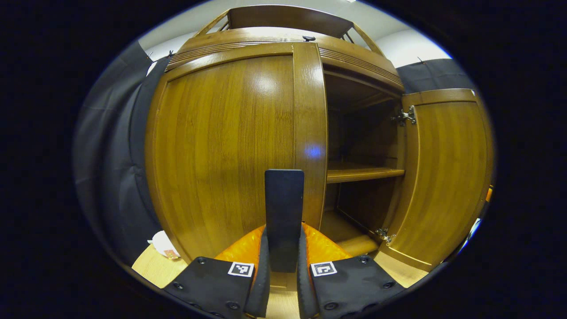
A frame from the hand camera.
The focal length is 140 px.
The segment joining the shelf located at [363, 173] and the surface at [317, 188] has a length of 16.3 centimetres.
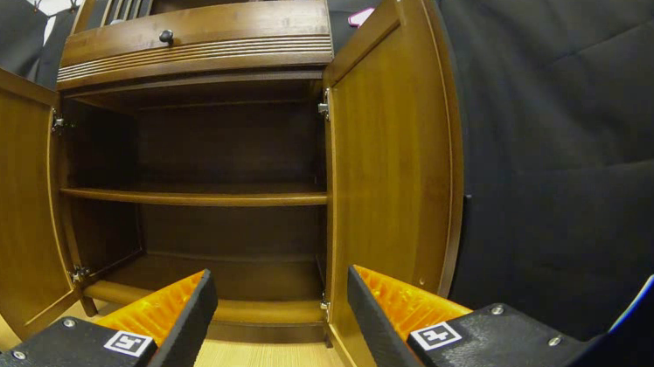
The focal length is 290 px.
The segment joining the surface at [226, 66] and the wooden cabinet located at [205, 48] has a length of 5.7 centimetres.
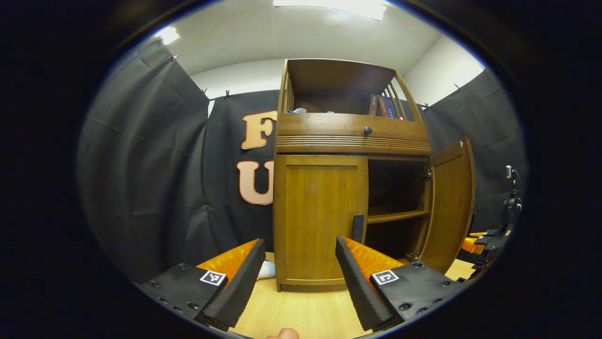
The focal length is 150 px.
The segment joining the brown wooden shoe cabinet located at [350, 132] and the dark vertical handle located at [357, 229] has a length of 33.5 centimetres.
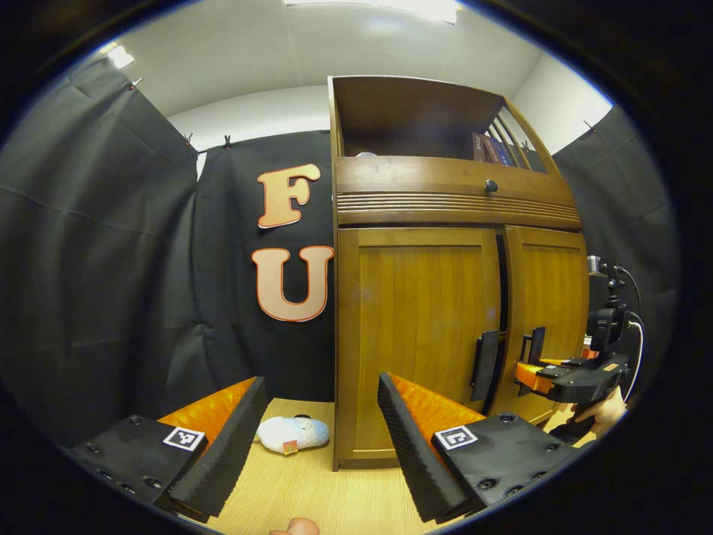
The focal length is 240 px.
The segment joining the wooden shoe cabinet located at [368, 335] and the black upright handle located at [485, 365] has a length of 21.0 centimetres.
